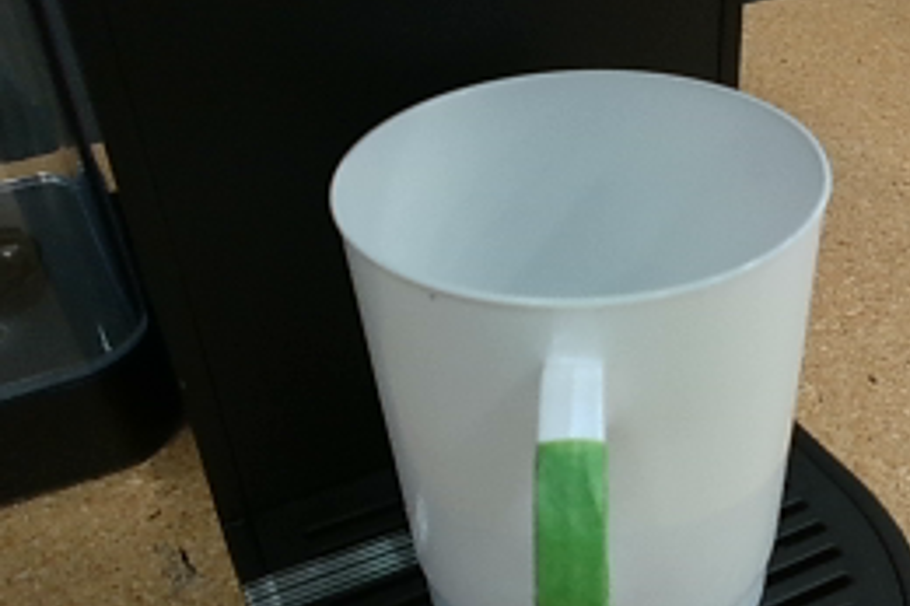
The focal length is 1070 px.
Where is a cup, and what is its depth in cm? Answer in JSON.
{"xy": [582, 246], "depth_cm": 19.5}
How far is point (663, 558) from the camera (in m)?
0.160
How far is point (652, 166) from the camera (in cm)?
18.6
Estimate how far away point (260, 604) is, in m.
0.199
